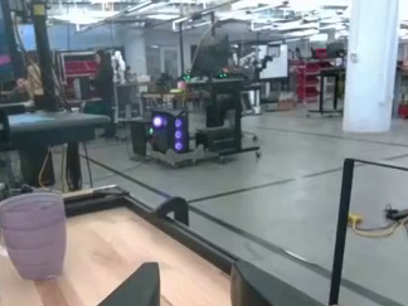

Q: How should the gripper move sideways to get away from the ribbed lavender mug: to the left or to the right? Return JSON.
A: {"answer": "right"}
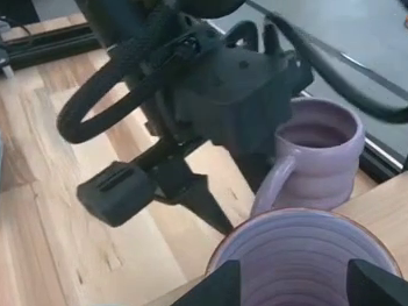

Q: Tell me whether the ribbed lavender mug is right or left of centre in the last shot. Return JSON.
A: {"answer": "right"}
